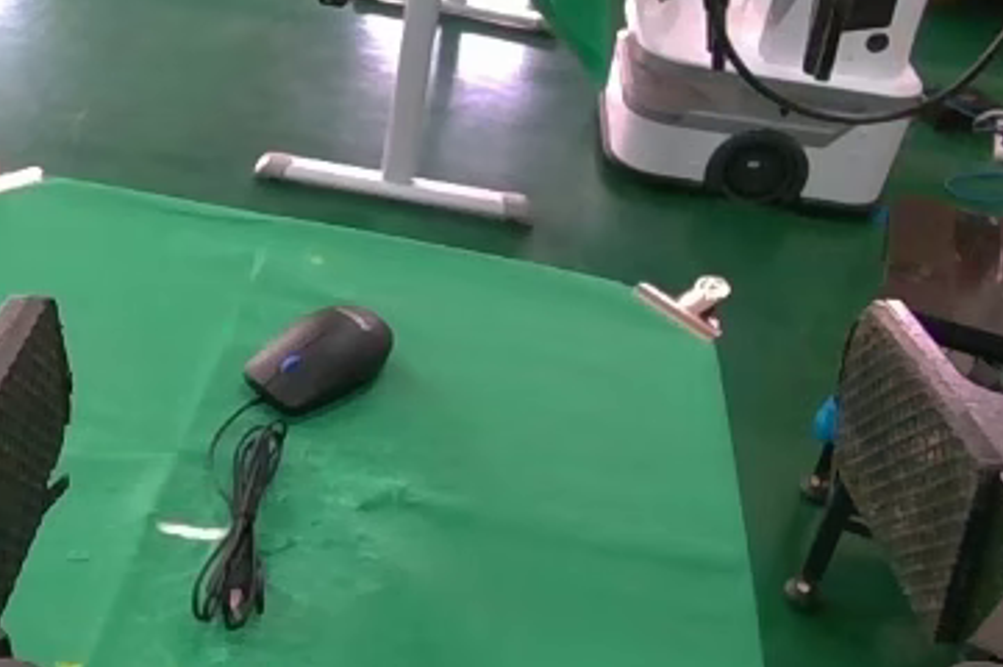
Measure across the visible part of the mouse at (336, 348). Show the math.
Physical size: about 9.3 cm
Endpoints: (262, 398), (380, 320)
Size in pixels = sqrt((380 - 262)^2 + (398 - 320)^2) = 141 px
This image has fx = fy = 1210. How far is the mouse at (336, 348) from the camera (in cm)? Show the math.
Depth = focal length * physical size / size in pixels = 1210 * 9.3 / 141 = 79.8 cm
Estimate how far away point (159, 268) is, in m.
0.848
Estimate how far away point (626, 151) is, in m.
2.369
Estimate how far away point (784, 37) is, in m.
2.230
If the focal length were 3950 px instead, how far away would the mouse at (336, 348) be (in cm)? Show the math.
Depth = focal length * physical size / size in pixels = 3950 * 9.3 / 141 = 260.5 cm
